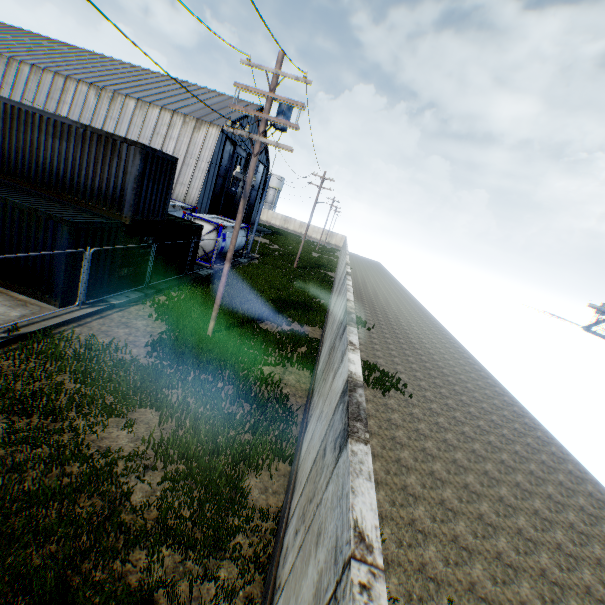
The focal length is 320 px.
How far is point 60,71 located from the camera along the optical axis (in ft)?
120

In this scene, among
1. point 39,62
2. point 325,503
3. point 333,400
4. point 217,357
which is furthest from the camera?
point 39,62

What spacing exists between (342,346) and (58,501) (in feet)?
18.0

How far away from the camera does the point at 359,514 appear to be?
227 cm

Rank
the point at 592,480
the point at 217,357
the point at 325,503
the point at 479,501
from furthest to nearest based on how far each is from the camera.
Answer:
the point at 592,480, the point at 217,357, the point at 479,501, the point at 325,503

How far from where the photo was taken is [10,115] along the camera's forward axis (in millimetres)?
12089

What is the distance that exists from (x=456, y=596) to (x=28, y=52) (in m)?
61.2

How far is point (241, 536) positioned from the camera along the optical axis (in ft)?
18.7

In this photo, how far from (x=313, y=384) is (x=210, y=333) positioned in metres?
4.67

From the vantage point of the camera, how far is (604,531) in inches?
360

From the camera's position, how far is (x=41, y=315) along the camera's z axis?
31.6ft

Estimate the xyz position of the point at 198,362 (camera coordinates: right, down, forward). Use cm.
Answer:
(-333, 193, 1023)

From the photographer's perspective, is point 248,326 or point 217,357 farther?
point 248,326

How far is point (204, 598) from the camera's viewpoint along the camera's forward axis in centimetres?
468

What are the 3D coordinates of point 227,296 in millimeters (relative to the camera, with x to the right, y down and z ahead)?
(-3979, -306, 16973)

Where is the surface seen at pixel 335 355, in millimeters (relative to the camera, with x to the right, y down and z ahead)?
(706, 1135, 6820)

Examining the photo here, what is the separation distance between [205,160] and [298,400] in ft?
108

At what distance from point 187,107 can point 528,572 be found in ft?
149

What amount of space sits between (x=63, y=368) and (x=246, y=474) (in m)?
5.49

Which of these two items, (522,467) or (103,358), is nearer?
(103,358)

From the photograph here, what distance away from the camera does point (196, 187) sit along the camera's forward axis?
35.4 metres

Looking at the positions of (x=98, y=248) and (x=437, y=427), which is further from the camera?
(x=437, y=427)

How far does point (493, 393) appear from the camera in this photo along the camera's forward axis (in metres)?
17.1
